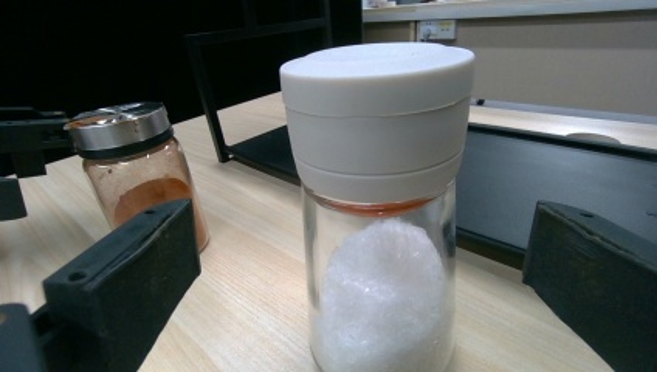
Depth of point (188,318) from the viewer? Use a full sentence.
In this image, the depth of point (188,318) is roughly 188 mm.

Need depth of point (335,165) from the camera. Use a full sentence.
The distance between the camera and point (335,165) comes out to 90 mm.

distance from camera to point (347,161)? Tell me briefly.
Measured from the camera, point (347,161) is 89 mm away.

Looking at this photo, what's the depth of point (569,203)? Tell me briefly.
The image puts point (569,203) at a depth of 243 mm.

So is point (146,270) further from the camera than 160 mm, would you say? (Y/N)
N

